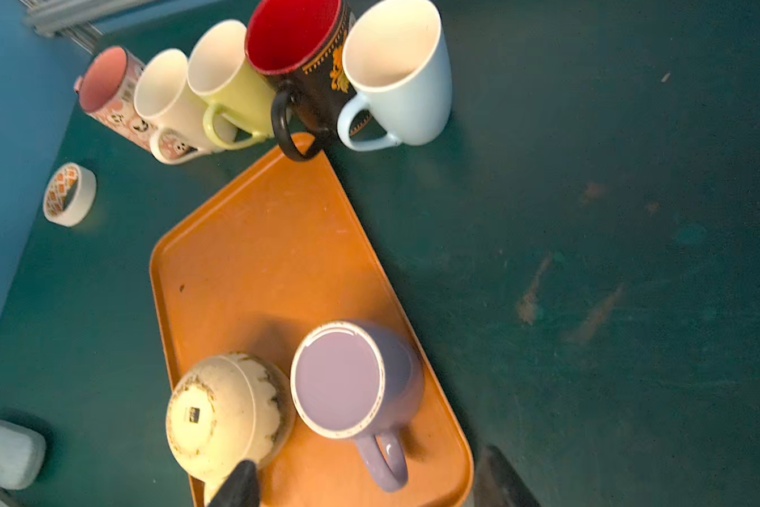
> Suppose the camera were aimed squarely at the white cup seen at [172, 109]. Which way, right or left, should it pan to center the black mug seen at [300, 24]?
right
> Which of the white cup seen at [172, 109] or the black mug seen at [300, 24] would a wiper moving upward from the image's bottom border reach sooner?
the white cup
